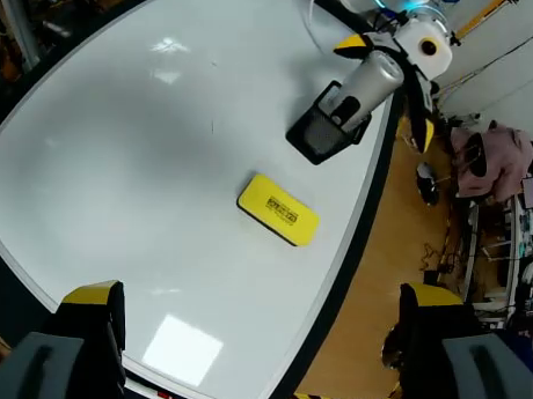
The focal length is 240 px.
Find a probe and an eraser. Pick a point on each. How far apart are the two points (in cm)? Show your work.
Probe: pixel (364, 94), depth ≈ 26.1 cm
Eraser: pixel (279, 208), depth ≈ 31.3 cm
Difference across the image ≈ 17.2 cm
Depth difference = 31.3 - 26.1 = 5.2 cm
Total distance = √(difference across the image² + depth difference²) = √(17.2² + 5.2²) = 18.0 cm
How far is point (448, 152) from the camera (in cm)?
202.0
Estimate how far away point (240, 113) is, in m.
0.365
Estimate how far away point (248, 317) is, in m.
0.283
